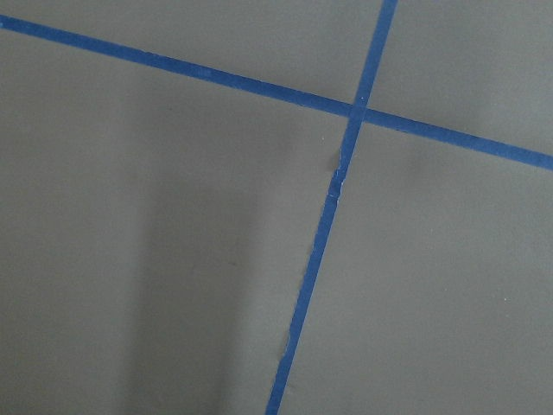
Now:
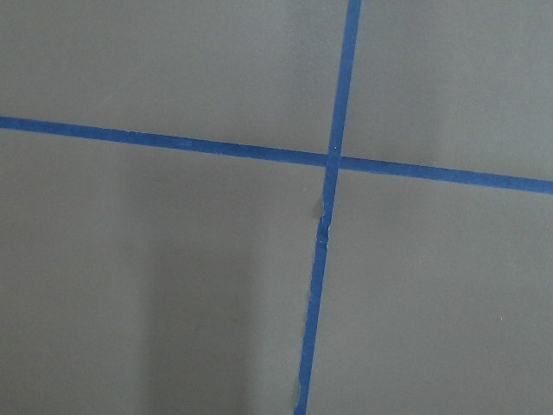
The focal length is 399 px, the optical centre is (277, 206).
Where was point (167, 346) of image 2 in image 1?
[161, 280]
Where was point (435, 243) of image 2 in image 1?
[450, 213]
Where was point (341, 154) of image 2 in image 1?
[368, 106]
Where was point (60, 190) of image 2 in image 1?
[67, 106]
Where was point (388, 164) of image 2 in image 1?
[415, 124]
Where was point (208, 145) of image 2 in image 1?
[228, 78]
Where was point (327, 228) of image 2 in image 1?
[341, 183]
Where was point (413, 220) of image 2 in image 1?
[431, 187]
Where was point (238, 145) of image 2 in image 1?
[260, 82]
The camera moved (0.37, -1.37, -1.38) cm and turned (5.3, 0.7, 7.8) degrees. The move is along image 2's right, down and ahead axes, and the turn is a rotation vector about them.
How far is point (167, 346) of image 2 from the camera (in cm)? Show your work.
Match in image 1: (161, 280)
Lens distortion: small
Corrected for the turn = (161, 280) rotated by (-5.3, -0.7, -7.8) degrees = (167, 335)
Shift in y = 335 − 346 = -11 px
Pixels from centre = 335 − 206 = 129 px
Depth = (focal length × move down − pixels from centre × move ahead) / shift = (399 × (-1.37) − 129 × (-1.38)) / (-11) = (-546.63 − (-178.02)) / (-11) = -368.61 / (-11) = 33.5 cm
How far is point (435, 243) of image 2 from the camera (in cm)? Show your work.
Match in image 1: (450, 213)
Lens distortion: small
Corrected for the turn = (450, 213) rotated by (-5.3, -0.7, -7.8) degrees = (447, 227)
Shift in y = 227 − 243 = -16 px
Pixels from centre = 227 − 206 = 21 px
Depth = (focal length × move down − pixels from centre × move ahead) / shift = (399 × (-1.37) − 21 × (-1.38)) / (-16) = (-546.63 − (-28.98)) / (-16) = -517.65 / (-16) = 32.4 cm
